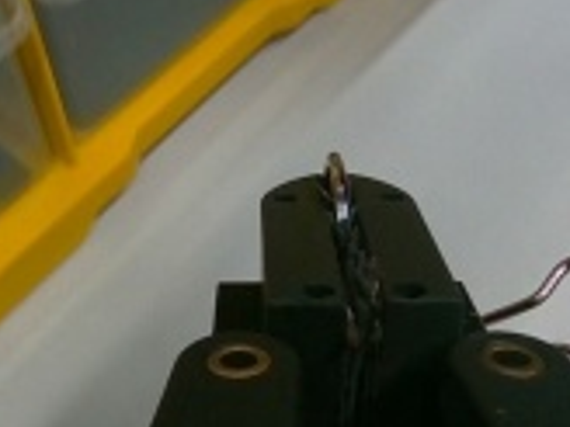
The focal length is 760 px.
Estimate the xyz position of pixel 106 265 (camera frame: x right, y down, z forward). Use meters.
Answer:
(-0.059, 0.017, 0.247)

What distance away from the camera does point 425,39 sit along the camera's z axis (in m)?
0.311

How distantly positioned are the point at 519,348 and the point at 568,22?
27.9cm

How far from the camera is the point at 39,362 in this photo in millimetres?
228

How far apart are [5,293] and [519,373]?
0.189 metres

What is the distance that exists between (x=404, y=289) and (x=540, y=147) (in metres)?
0.219

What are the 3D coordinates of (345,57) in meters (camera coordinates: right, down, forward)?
(0.024, -0.063, 0.303)

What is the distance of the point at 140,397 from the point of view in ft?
0.739

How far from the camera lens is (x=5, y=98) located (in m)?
0.203

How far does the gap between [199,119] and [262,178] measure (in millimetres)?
35

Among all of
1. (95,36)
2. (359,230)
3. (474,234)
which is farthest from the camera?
(474,234)

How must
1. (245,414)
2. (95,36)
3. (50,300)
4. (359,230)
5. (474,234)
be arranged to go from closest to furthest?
(245,414) < (359,230) < (95,36) < (50,300) < (474,234)

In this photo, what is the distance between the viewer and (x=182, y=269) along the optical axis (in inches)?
9.80

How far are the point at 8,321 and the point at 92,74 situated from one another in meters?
0.082

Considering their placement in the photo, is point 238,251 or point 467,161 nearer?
point 238,251

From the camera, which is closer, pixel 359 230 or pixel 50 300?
pixel 359 230

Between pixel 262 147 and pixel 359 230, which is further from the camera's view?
pixel 262 147

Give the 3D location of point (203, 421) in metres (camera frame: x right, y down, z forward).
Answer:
(-0.007, 0.018, 0.065)

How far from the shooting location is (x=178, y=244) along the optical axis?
0.253m

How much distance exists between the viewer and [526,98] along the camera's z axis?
29.7cm

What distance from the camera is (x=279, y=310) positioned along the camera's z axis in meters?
0.083

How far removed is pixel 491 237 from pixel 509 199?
1.8cm

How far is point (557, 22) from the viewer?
321 millimetres
